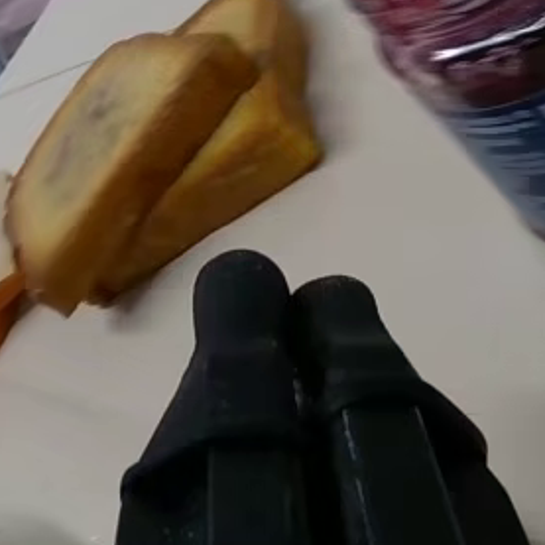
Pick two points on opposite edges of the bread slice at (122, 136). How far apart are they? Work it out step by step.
Actual span ≈ 10.7 cm
Opposite edges: (22, 267), (202, 34)
Apparent span = √((202 − 22)² + (267 − 34)²) = 294 px
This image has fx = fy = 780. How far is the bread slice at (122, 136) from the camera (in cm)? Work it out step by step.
Depth = focal length × actual span ÷ apparent span = 780 × 10.7 ÷ 294 = 28.4 cm
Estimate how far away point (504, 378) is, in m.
0.160
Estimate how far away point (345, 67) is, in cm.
27.3
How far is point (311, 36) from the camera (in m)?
0.304
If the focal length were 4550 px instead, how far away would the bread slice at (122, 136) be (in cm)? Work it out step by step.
Depth = focal length × actual span ÷ apparent span = 4550 × 10.7 ÷ 294 = 165.6 cm
